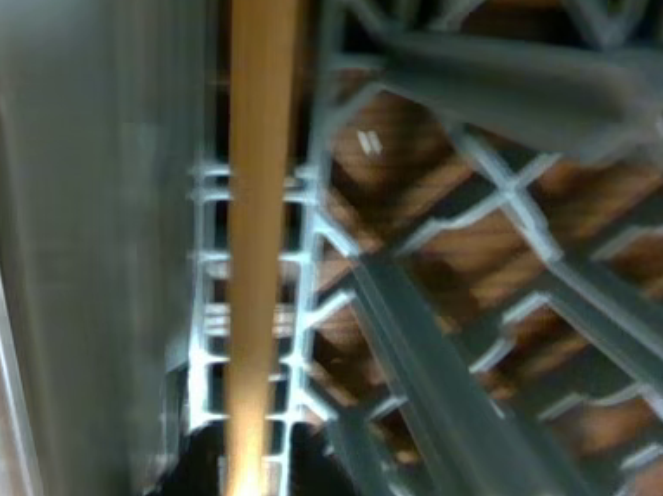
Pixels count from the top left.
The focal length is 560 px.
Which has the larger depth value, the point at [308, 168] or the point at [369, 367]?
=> point at [369, 367]
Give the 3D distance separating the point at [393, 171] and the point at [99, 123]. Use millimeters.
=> 77
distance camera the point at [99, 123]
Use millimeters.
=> 130
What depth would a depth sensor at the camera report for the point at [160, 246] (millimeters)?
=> 141
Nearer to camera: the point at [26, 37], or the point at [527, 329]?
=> point at [26, 37]
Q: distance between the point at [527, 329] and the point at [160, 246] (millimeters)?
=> 116
